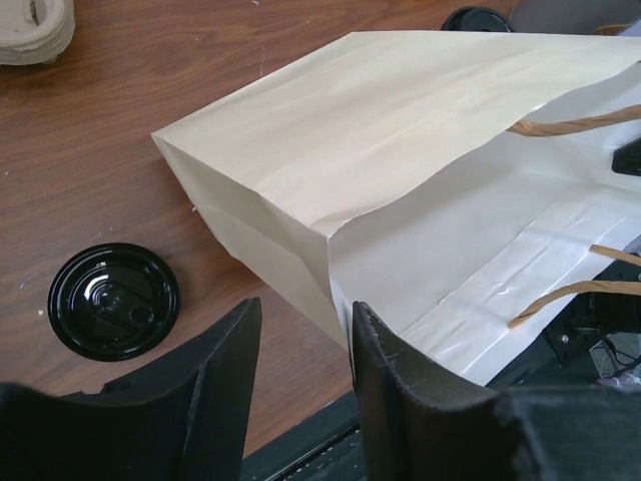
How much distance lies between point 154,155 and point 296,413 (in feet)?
0.91

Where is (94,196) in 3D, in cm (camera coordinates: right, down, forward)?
(-20.2, -4.1, 33.7)

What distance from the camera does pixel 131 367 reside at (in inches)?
13.08

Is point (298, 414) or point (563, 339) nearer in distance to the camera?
point (298, 414)

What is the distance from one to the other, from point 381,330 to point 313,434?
0.31 metres

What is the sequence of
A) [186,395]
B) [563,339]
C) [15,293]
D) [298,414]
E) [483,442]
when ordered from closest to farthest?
[483,442]
[186,395]
[15,293]
[298,414]
[563,339]

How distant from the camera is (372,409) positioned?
9.0 centimetres

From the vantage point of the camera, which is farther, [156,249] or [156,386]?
[156,249]

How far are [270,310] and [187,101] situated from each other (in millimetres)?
215

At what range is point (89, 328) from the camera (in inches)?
11.11

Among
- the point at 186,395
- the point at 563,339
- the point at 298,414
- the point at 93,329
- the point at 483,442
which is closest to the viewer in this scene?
the point at 483,442

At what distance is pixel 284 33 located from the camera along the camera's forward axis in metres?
0.41

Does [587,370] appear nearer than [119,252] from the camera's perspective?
No

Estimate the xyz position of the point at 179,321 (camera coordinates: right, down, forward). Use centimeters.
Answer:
(-13.2, 6.9, 34.8)

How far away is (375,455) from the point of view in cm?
8.5

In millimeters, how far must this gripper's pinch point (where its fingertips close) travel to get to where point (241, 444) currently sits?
51

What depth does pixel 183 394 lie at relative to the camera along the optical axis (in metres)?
0.07

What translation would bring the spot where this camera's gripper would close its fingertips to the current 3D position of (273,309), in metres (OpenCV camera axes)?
(-0.043, 0.039, 0.229)

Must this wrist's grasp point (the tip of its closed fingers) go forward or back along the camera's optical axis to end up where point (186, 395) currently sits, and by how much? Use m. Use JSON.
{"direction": "back", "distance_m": 0.080}

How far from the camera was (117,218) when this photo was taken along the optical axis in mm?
341

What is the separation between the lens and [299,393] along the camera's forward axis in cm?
37.7

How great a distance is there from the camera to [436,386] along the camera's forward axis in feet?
0.24

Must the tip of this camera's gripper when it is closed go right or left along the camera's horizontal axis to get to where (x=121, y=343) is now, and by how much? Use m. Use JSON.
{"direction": "left", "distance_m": 0.146}

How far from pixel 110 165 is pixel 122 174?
1.3 centimetres

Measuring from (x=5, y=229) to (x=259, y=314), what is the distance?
0.29 meters

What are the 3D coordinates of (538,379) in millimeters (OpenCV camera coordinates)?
(253, 162, 464)

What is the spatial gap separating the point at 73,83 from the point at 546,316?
409 mm
